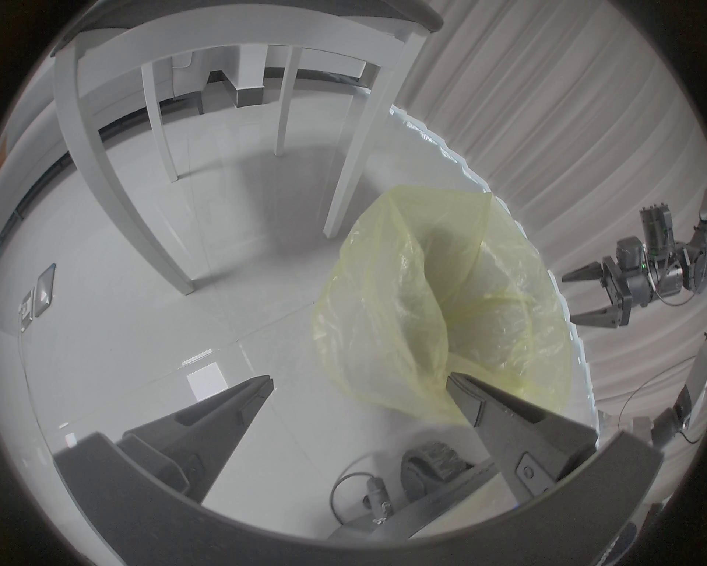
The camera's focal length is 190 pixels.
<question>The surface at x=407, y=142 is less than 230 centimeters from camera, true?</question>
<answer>yes</answer>
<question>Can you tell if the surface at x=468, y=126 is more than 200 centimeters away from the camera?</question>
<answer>no</answer>
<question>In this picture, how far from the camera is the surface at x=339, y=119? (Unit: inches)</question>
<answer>31.5 inches</answer>
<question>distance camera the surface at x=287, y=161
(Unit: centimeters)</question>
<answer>52.7 centimeters</answer>
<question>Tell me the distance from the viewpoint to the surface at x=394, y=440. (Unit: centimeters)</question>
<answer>30.5 centimeters</answer>
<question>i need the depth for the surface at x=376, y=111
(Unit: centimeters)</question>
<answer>19.8 centimeters</answer>
